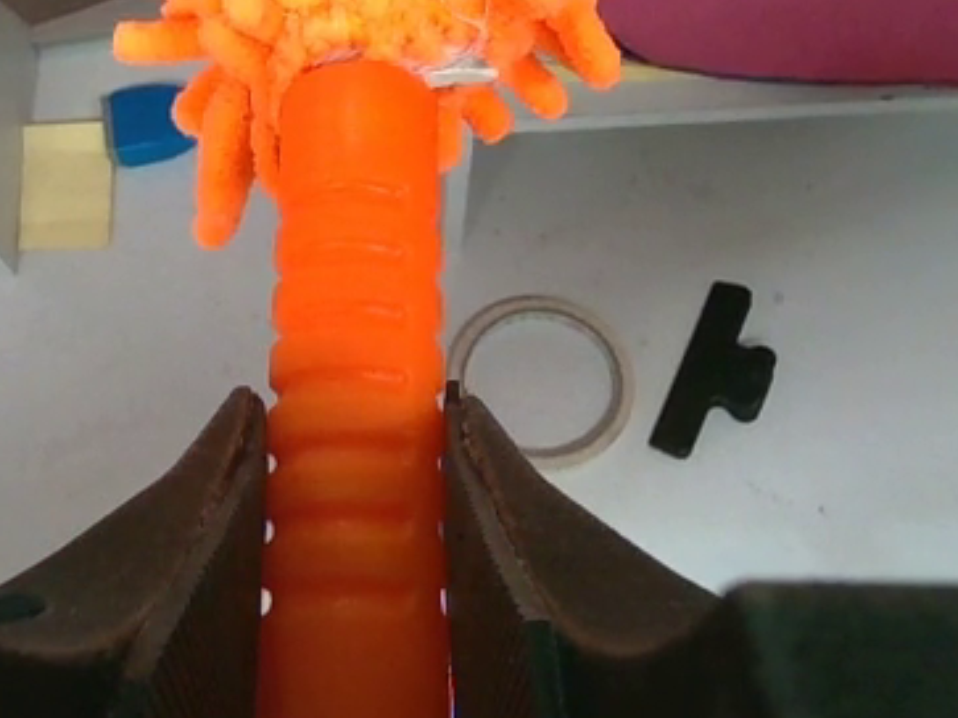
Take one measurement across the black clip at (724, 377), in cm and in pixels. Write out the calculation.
True size ≈ 4.3 cm
Edge pixels: (682, 361), (766, 394)
Apparent size = √((766 − 682)² + (394 − 361)²) = 90 px
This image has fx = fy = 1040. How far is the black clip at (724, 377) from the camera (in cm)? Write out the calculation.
Distance from the camera = focal length × true size / apparent size = 1040 × 4.3 / 90 = 49.7 cm
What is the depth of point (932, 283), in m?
0.547
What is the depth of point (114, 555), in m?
0.088
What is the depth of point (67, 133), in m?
0.592
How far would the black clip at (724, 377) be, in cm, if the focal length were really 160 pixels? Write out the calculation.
Distance from the camera = focal length × true size / apparent size = 160 × 4.3 / 90 = 7.6 cm
